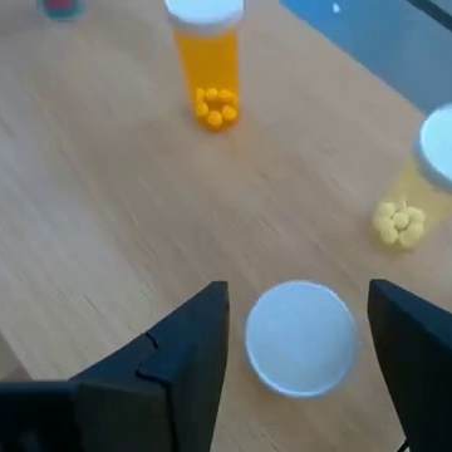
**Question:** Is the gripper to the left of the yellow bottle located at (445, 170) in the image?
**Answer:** Yes.

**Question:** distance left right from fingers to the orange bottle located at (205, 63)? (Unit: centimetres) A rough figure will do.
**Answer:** Something like 3 cm to the left.

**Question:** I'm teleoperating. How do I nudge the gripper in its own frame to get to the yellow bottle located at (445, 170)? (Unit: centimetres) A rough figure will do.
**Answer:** It's 4 cm to the right, 3 cm up and 1 cm forward in the gripper's frame.

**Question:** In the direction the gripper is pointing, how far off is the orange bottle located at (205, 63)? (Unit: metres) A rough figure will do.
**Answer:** 0.07 m ahead.

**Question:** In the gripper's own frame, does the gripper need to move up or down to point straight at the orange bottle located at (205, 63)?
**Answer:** To aim directly at the orange bottle located at (205, 63), the end effector must shift, in its own frame, up.

